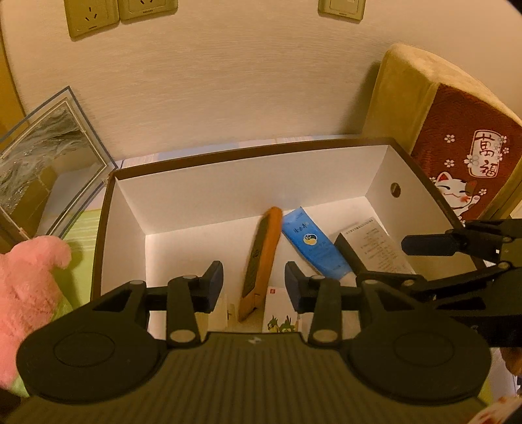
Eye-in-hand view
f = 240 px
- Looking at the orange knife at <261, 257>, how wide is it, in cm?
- around 3.0 centimetres
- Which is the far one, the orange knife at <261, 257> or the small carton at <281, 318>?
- the orange knife
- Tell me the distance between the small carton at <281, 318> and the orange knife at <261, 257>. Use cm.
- around 7.5 centimetres
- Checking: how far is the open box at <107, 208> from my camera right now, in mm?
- around 196 millimetres
